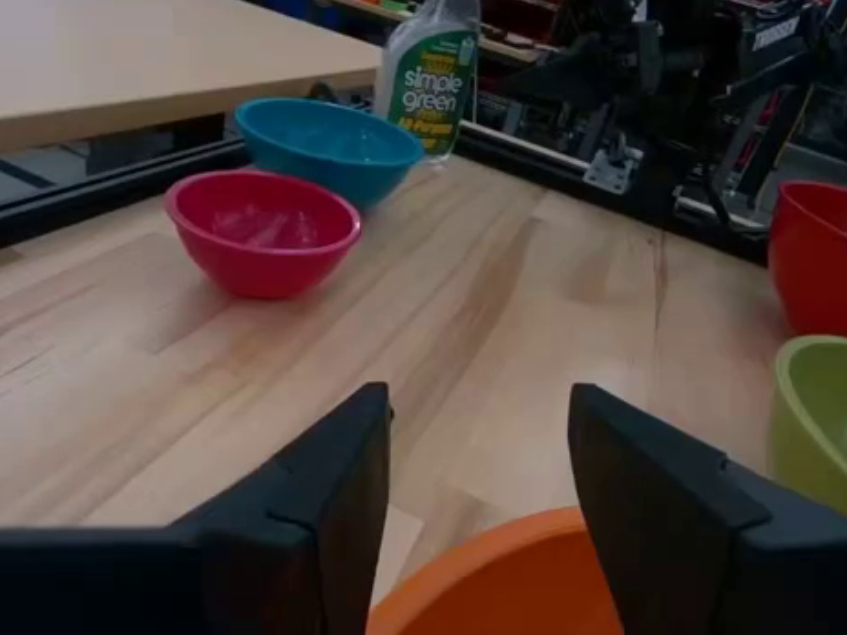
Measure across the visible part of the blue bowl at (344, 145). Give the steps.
True span ≈ 15.0 cm
Edge pixels: (238, 109), (405, 178)
Span in pixels = √((405 - 238)² + (178 - 109)²) = 181 px
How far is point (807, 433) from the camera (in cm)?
24.1
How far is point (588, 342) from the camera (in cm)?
43.6
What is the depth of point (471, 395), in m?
0.350
